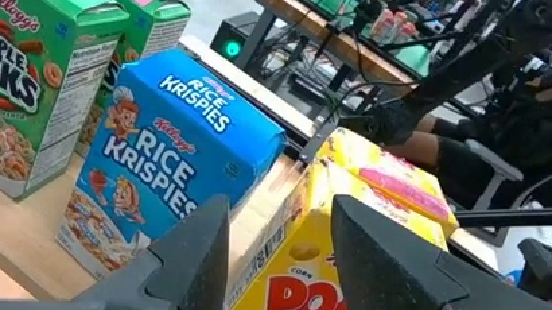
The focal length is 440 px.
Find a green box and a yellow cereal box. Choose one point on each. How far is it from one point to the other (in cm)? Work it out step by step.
Green box: at (32, 26), depth ≈ 20.6 cm
Yellow cereal box: at (395, 177), depth ≈ 22.0 cm
Gap in the image plane ≈ 19.1 cm
Depth gap = 22.0 − 20.6 = 1.4 cm
Distance = √(gap in the image plane² + depth gap²) = √(19.1² + 1.4²) = 19.2 cm
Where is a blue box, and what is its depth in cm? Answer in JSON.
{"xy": [187, 144], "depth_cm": 18.7}
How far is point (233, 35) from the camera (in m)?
2.14
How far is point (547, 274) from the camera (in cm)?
49.6
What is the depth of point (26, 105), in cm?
22.5
